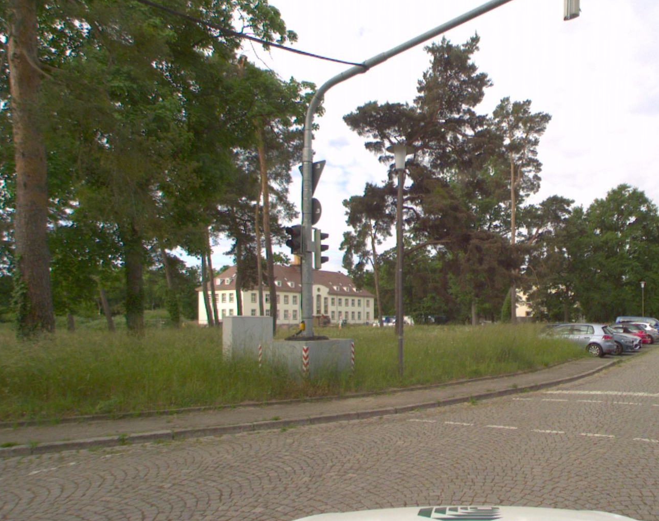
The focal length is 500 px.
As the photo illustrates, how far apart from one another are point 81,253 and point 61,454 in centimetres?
1673

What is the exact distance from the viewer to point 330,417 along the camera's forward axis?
27.2ft

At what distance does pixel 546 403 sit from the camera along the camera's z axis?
8566mm

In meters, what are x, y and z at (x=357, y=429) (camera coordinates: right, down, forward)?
(0.43, 2.41, 7.11)

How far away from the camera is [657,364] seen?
596 inches

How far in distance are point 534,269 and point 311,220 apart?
64433 mm

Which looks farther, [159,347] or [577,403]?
[159,347]

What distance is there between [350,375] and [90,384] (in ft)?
14.7

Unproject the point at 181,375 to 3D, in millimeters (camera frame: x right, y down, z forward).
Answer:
(-2592, 2125, 9998)

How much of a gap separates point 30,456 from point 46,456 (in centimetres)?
21

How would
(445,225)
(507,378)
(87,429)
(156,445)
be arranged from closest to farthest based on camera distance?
(156,445)
(87,429)
(507,378)
(445,225)

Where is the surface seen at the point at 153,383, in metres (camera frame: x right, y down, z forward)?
(-2.96, 2.19, 9.66)

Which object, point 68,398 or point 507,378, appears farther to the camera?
point 507,378

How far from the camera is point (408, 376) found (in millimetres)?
11027

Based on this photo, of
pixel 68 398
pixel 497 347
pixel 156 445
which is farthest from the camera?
pixel 497 347

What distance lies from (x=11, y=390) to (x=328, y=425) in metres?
5.01

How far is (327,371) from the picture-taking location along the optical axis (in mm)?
10021

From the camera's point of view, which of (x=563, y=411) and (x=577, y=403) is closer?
(x=563, y=411)

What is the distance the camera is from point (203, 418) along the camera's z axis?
857 centimetres

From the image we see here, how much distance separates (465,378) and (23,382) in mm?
8452

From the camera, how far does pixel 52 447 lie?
23.8 ft

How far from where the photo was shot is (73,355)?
9671mm

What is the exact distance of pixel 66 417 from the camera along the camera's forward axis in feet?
28.6
